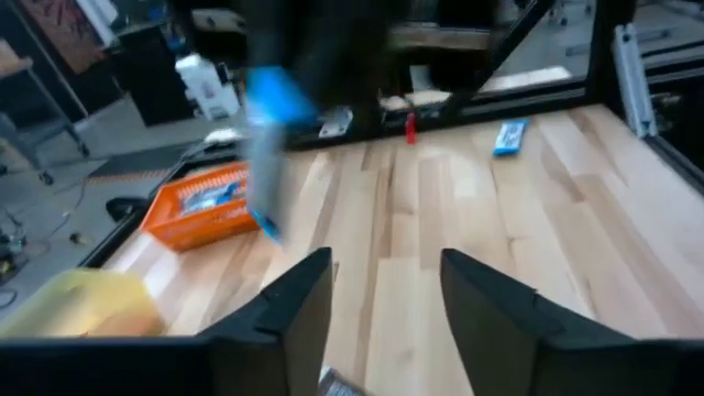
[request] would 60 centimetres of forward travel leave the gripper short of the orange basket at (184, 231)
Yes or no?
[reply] No
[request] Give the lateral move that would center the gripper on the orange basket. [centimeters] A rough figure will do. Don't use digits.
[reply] Left: twenty-three centimetres
